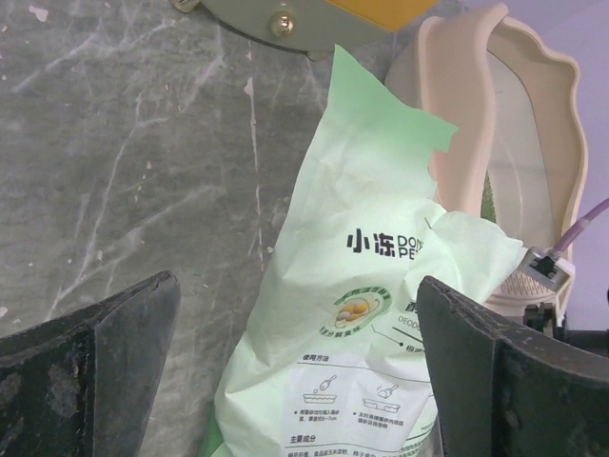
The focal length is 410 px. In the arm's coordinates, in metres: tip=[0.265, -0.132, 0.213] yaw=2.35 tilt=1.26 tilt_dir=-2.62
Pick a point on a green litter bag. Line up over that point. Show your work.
Green litter bag: pixel (324, 392)
Spot straight below the gripper: (139, 314)
Offset right in the image ≈ 0.092 m
Offset up in the image ≈ -0.051 m
Image right, in the arm's axes = (cos(yaw), sin(yaw)) = (cos(2.35), sin(2.35)) = (-0.703, 0.711)
Image up, in the arm's axes = (-sin(yaw), cos(yaw)) = (-0.711, -0.703)
Move = offset right * image right + offset up * image up = 0.092 * (-0.703, 0.711) + (-0.051) * (-0.711, -0.703) = (-0.028, 0.101) m
Target = tip + move = (0.265, -0.132) + (-0.028, 0.101) = (0.237, -0.031) m
Length of the move = sqrt((-0.028)^2 + 0.101^2) = 0.105 m
Already lined up (within 0.02 m)? 0.105 >= 0.02, so no
